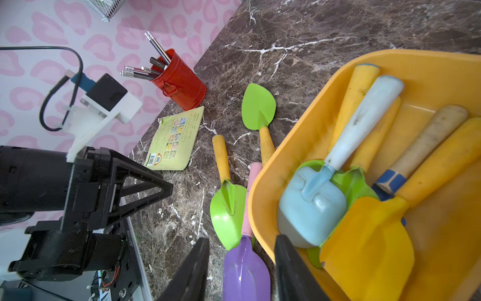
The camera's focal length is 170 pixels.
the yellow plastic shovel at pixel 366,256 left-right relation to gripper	Right.
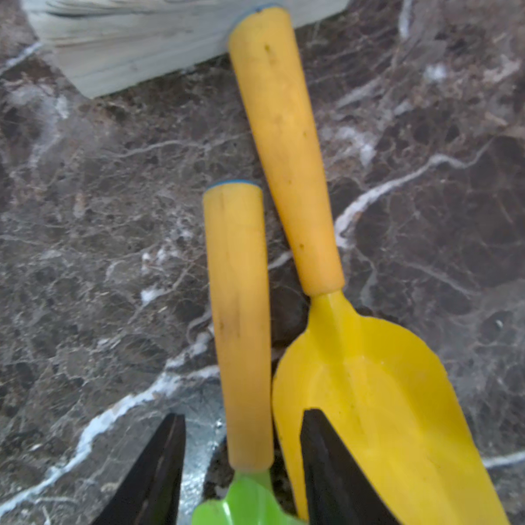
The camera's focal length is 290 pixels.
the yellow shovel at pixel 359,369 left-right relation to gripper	Right.
